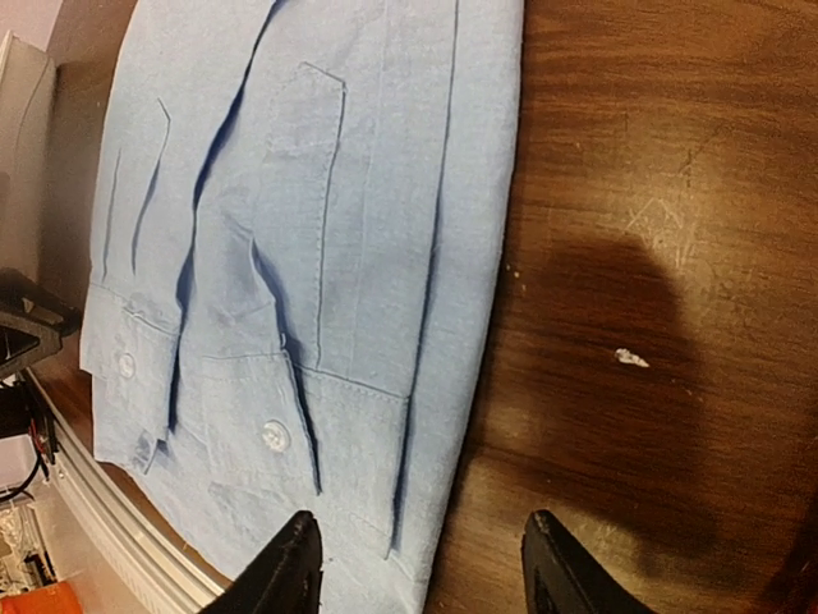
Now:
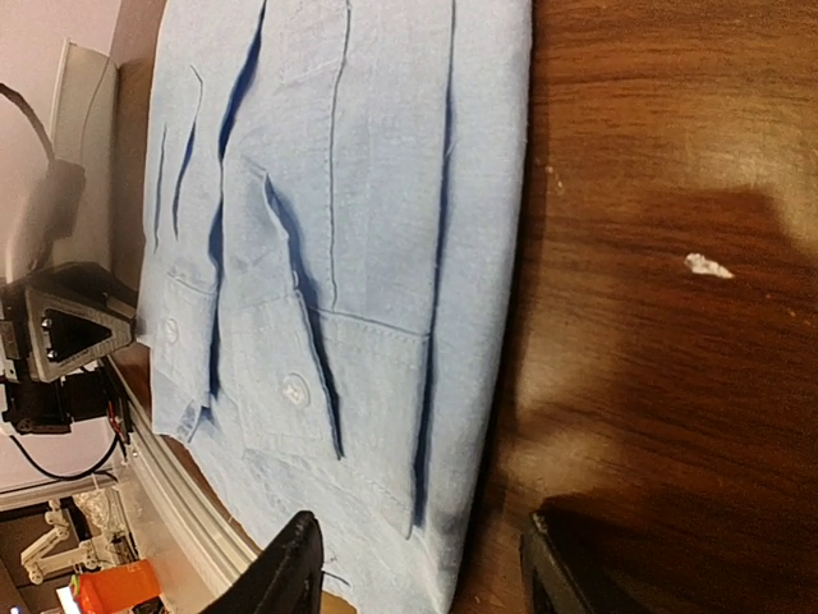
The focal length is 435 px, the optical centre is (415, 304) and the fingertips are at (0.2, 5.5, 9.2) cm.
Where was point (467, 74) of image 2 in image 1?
[456, 186]
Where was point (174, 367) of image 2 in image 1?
[129, 401]
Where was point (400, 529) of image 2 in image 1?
[379, 551]
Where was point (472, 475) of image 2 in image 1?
[443, 507]
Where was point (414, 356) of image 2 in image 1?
[397, 414]
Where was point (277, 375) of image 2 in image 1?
[257, 421]
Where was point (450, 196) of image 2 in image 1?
[433, 287]
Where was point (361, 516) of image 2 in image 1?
[333, 541]
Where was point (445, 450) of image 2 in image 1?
[422, 488]
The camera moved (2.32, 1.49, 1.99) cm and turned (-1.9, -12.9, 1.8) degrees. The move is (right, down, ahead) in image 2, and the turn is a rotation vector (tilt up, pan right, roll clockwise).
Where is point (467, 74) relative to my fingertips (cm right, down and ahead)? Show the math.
Match in image 1: (456, 186)
Lens distortion: large, but it mostly cancels out here
Corrected for the turn = (456, 186) rotated by (1.9, 12.9, -1.8) degrees = (555, 161)
Disparity in x = 555 − 467 = 88 px
Pixels from centre = 555 − 415 = 140 px
Depth = (focal length × move right − pixels from centre × move ahead) / disparity = (435 × 2.32 − 140 × 1.99) / 88 = (1009.2 − 278.6) / 88 = 730.6 / 88 = 8.3 cm
Right of the camera ≈ 1.1 cm
Down from the camera ≈ -4.9 cm
Offset = (right, down, depth) − fingertips = (1.1, -4.9, 8.3) − (0.2, 5.5, 9.2) = (0.9, -10.4, -0.9) cm
Between the fingers? no
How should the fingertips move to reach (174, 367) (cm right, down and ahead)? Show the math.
Match in image 1: (129, 401)
Lens distortion: too large to triangulate
Depth ≈ 20.4 cm
Right of the camera ≈ -12.7 cm
Down from the camera ≈ 3.3 cm
Offset = (right, down, depth) − fingertips = (-12.7, 3.3, 20.4) − (0.2, 5.5, 9.2) = (-12.9, -2.2, 11.2) cm
Between the fingers? no
